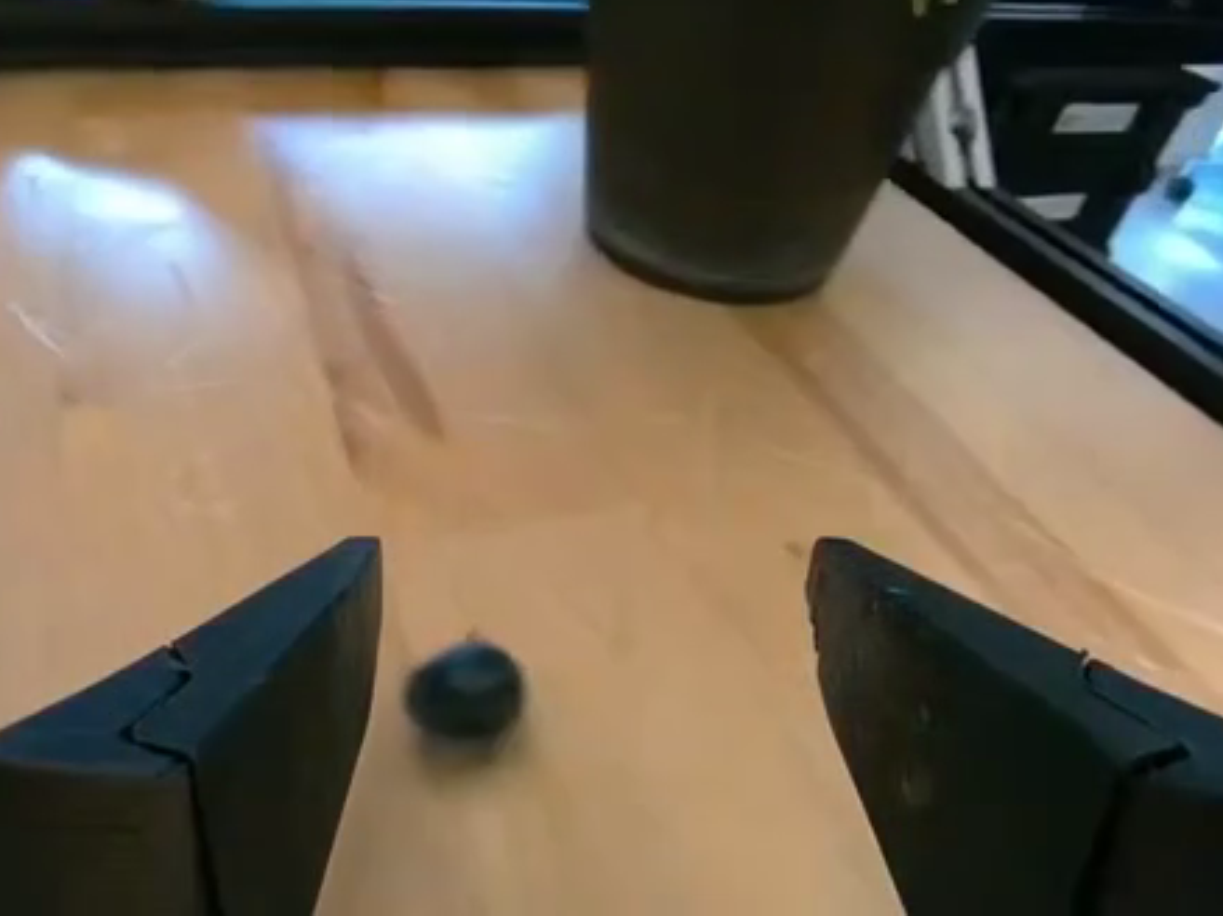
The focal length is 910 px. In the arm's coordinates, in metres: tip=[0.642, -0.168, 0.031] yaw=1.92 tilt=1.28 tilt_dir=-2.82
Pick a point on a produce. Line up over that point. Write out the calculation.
Produce: at (464, 693)
Going straight down, the gripper lands at: (574, 717)
Error right in the image: about -0.015 m
Error up in the image: about -0.004 m
Image right, in the arm's axes = (cos(yaw), sin(yaw)) = (cos(1.92), sin(1.92)) = (-0.342, 0.940)
Image up, in the arm's axes = (-sin(yaw), cos(yaw)) = (-0.940, -0.342)
Move = error right * image right + error up * image up = -0.015 * (-0.342, 0.940) + (-0.004) * (-0.940, -0.342) = (0.009, -0.013) m
Target = tip + move = (0.642, -0.168) + (0.009, -0.013) = (0.651, -0.181) m
Length of the move = sqrt(0.009^2 + (-0.013)^2) = 0.016 m
Lined up already (within 0.02 m)? 0.016 < 0.02, so yes
